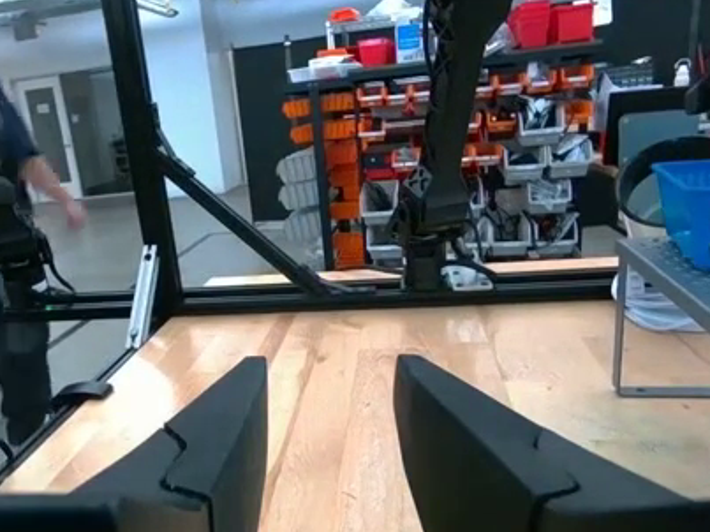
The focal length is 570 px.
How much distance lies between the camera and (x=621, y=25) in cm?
418.4

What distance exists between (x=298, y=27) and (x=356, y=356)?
440.6 centimetres

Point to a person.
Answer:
[29,349]

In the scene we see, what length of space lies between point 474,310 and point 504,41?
1.74 meters

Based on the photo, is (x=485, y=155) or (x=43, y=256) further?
(x=485, y=155)

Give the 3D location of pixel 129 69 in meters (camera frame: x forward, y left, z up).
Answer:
(0.702, 0.291, 0.253)

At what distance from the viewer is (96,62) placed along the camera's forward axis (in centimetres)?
433.0

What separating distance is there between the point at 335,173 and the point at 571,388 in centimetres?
221.1

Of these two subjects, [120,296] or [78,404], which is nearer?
[78,404]

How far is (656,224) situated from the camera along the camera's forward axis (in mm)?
598

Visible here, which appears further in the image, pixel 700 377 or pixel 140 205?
pixel 140 205

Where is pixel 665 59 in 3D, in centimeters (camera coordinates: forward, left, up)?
(413.8, -204.0, 138.1)

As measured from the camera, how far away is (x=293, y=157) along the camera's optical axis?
2819mm

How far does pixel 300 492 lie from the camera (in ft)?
1.34

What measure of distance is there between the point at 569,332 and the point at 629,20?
4.22 metres

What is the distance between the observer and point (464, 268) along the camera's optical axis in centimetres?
80.0

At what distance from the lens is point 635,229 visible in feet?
2.04

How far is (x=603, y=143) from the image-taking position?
2.30 m
